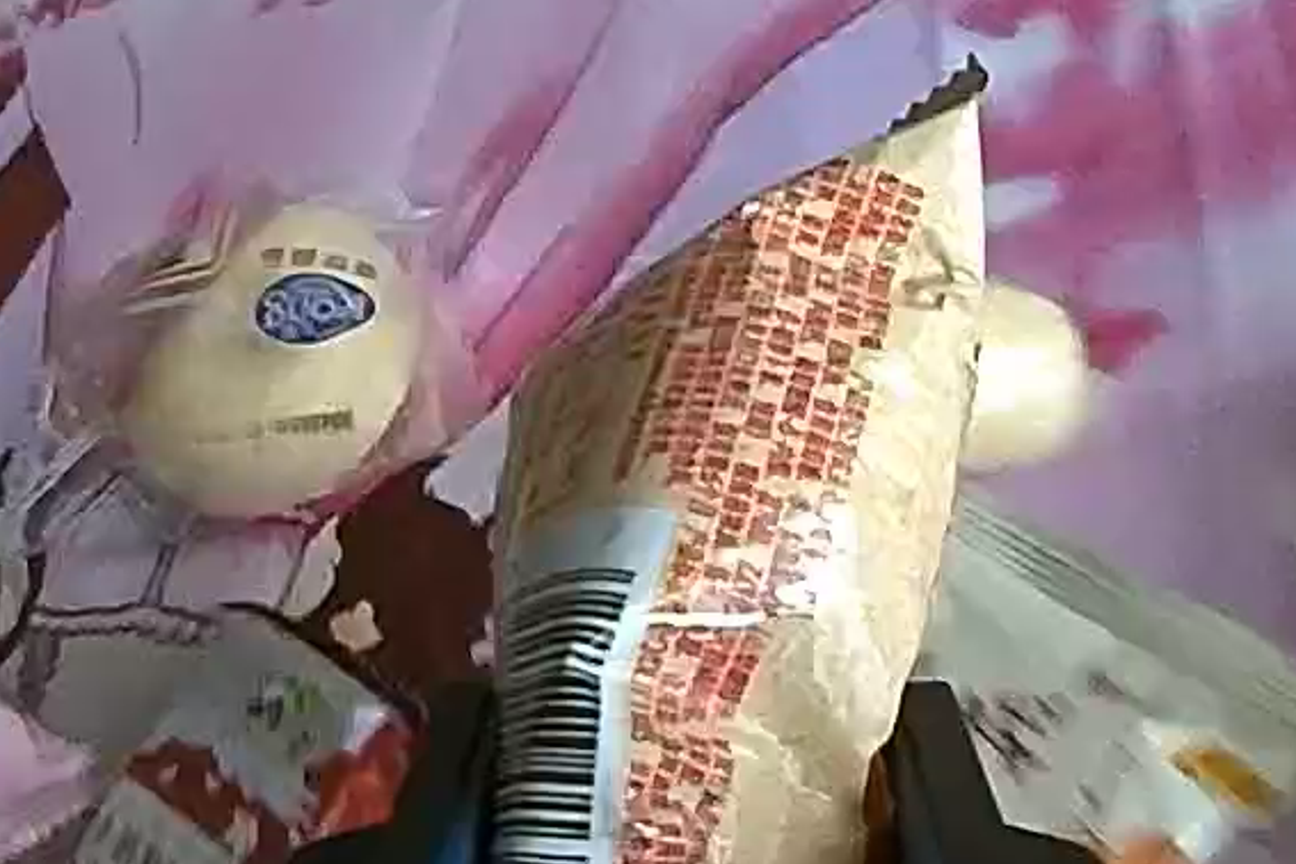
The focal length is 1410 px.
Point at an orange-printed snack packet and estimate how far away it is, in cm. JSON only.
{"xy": [732, 456], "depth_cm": 11.0}
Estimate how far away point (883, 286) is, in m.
0.118
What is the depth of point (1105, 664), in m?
0.177
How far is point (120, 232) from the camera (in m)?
0.306
